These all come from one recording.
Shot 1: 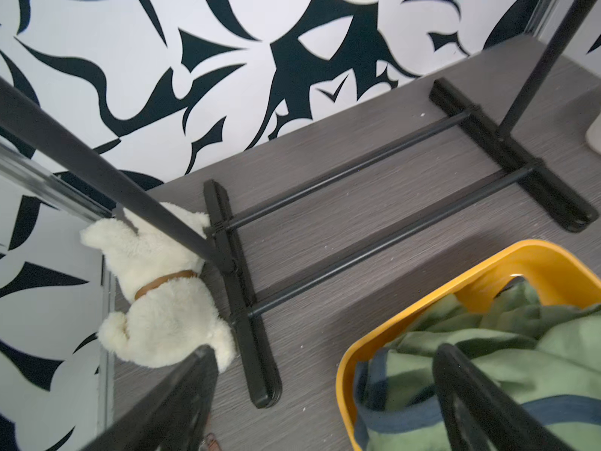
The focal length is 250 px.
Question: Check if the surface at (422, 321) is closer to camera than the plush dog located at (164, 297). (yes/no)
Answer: Yes.

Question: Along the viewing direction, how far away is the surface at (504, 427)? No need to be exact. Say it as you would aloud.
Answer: Six centimetres.

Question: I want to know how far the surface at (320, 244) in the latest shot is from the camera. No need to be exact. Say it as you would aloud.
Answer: Forty-six centimetres.

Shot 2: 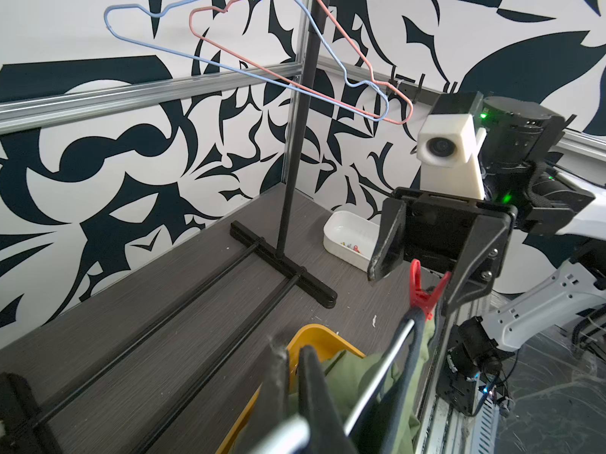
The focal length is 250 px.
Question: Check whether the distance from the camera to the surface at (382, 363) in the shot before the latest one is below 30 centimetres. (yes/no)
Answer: Yes.

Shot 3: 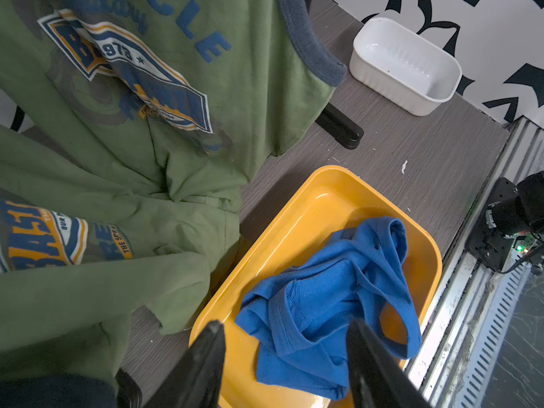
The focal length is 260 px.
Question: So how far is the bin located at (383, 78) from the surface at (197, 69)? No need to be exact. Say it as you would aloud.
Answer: Forty-nine centimetres.

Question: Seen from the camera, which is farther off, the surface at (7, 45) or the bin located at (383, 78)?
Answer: The bin located at (383, 78).

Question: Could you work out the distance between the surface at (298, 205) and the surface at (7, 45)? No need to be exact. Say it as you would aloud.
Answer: Thirty-eight centimetres.

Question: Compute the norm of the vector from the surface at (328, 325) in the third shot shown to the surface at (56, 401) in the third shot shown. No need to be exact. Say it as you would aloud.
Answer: Thirty-two centimetres.

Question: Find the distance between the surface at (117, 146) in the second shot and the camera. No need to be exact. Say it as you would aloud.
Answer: Fifty centimetres.

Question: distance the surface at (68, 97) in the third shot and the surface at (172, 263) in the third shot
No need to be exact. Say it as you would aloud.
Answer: Nineteen centimetres.

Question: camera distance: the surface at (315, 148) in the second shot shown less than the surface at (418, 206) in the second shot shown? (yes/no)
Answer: No.

